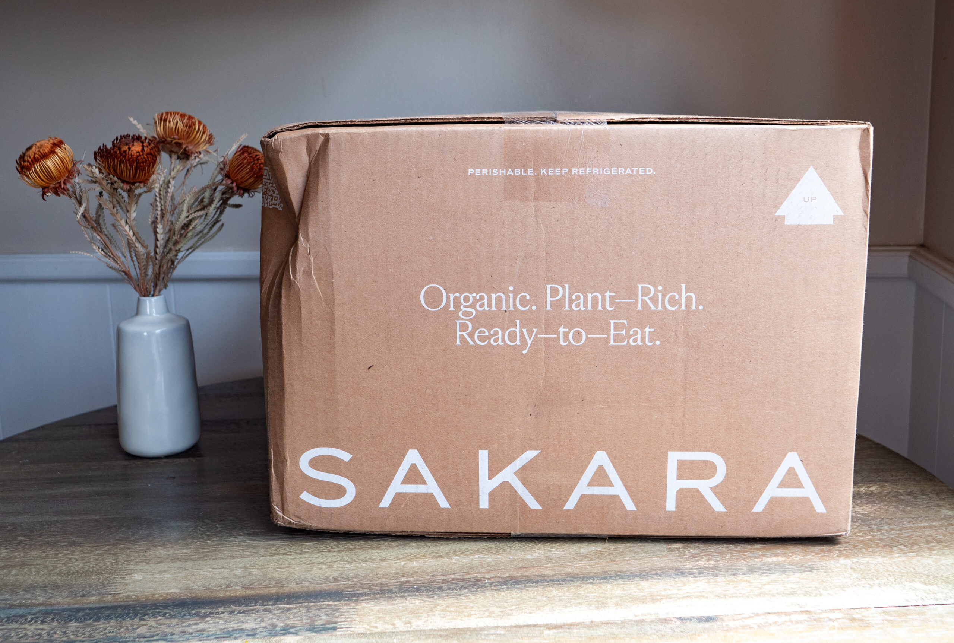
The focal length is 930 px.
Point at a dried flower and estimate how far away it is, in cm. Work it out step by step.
Position in the image: (129, 158)
Endpoints: (94, 159), (158, 157)
Apparent size = √((158 - 94)² + (159 - 157)²) = 64 px
Physical size ≈ 5.3 cm
Distance from the camera = focal length × physical size / apparent size = 930 × 5.3 / 64 = 77.0 cm
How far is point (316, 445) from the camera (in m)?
0.668
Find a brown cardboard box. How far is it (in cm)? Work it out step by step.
Position in the image: (562, 324)
Endpoints: (266, 328), (858, 319)
Apparent size = √((858 - 266)² + (328 - 319)²) = 592 px
Physical size ≈ 41.4 cm
Distance from the camera = focal length × physical size / apparent size = 930 × 41.4 / 592 = 65.0 cm
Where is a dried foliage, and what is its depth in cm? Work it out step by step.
Position in the image: (140, 179)
Endpoints: (28, 183), (259, 187)
Apparent size = √((259 - 28)² + (187 - 183)²) = 231 px
Physical size ≈ 20.2 cm
Distance from the camera = focal length × physical size / apparent size = 930 × 20.2 / 231 = 81.3 cm
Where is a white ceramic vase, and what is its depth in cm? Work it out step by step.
Position in the image: (157, 382)
Endpoints: (152, 298), (160, 456)
Apparent size = √((160 - 152)² + (456 - 298)²) = 158 px
Physical size ≈ 14.1 cm
Distance from the camera = focal length × physical size / apparent size = 930 × 14.1 / 158 = 83.0 cm
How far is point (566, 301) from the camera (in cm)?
64.9
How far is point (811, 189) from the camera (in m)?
0.633
